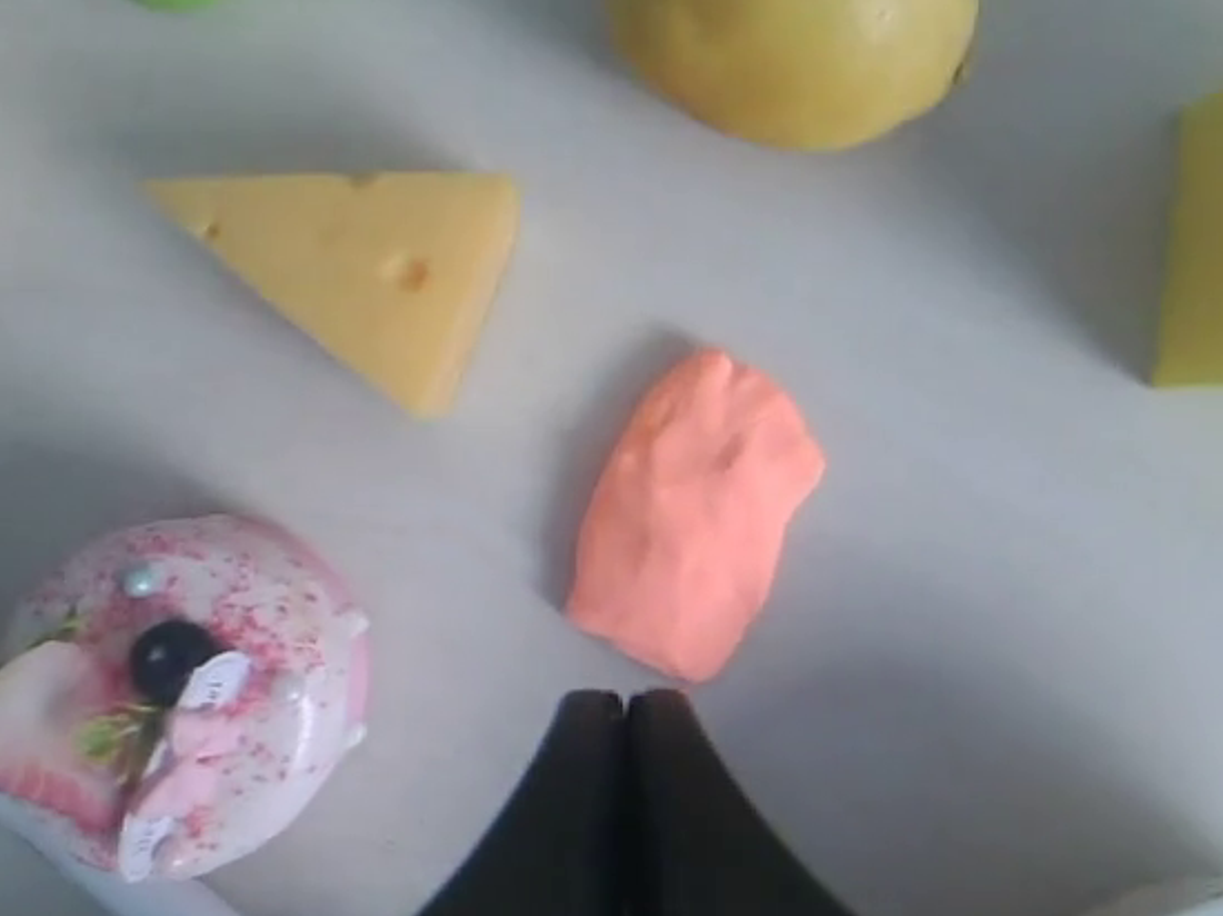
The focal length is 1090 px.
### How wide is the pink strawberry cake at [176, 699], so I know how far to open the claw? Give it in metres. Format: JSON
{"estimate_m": 0.070}

